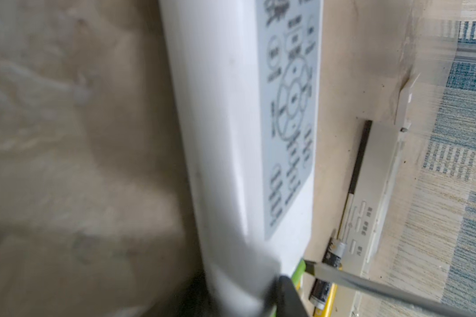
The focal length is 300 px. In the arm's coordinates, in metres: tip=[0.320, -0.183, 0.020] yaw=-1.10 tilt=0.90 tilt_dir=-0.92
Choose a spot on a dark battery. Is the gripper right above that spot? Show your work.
Dark battery: pixel (334, 251)
Going straight down, the gripper lands at: (237, 294)
Gap right in the image ≈ 0.112 m
Gap up in the image ≈ -0.064 m (as if seen from straight overhead; perspective puts the point's pixel above the landing spot)
Image right, in the arm's axes = (cos(yaw), sin(yaw)) = (cos(-1.10), sin(-1.10)) = (0.454, -0.891)
Image up, in the arm's axes = (-sin(yaw), cos(yaw)) = (0.891, 0.454)
Move = gap right × image right + gap up × image up = 0.112 × (0.454, -0.891) + (-0.064) × (0.891, 0.454) = (-0.006, -0.129) m
Target = tip + move = (0.320, -0.183) + (-0.006, -0.129) = (0.314, -0.312) m
Length of the move = √((-0.006)² + (-0.129)²) = 0.129 m
Lined up (within 0.02 m)? 0.129 ≥ 0.02, so no
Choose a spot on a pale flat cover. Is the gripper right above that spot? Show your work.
Pale flat cover: pixel (375, 188)
Going straight down, the gripper lands at: (237, 294)
Gap right in the image ≈ 0.142 m
Gap up in the image ≈ -0.026 m (as if seen from straight overhead; perspective puts the point's pixel above the landing spot)
Image right, in the arm's axes = (cos(yaw), sin(yaw)) = (cos(-1.10), sin(-1.10)) = (0.454, -0.891)
Image up, in the arm's axes = (-sin(yaw), cos(yaw)) = (0.891, 0.454)
Move = gap right × image right + gap up × image up = 0.142 × (0.454, -0.891) + (-0.026) × (0.891, 0.454) = (0.041, -0.138) m
Target = tip + move = (0.320, -0.183) + (0.041, -0.138) = (0.361, -0.321) m
Length of the move = √(0.041² + (-0.138)²) = 0.144 m
Lined up (within 0.02 m)? 0.144 ≥ 0.02, so no
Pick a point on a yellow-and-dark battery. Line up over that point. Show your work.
Yellow-and-dark battery: pixel (324, 298)
Going straight down, the gripper lands at: (237, 294)
Gap right in the image ≈ 0.096 m
Gap up in the image ≈ -0.086 m
Image right, in the arm's axes = (cos(yaw), sin(yaw)) = (cos(-1.10), sin(-1.10)) = (0.454, -0.891)
Image up, in the arm's axes = (-sin(yaw), cos(yaw)) = (0.891, 0.454)
Move = gap right × image right + gap up × image up = 0.096 × (0.454, -0.891) + (-0.086) × (0.891, 0.454) = (-0.033, -0.125) m
Target = tip + move = (0.320, -0.183) + (-0.033, -0.125) = (0.287, -0.308) m
Length of the move = √((-0.033)² + (-0.125)²) = 0.129 m
Lined up before the move (within 0.02 m)? 0.129 ≥ 0.02, so no
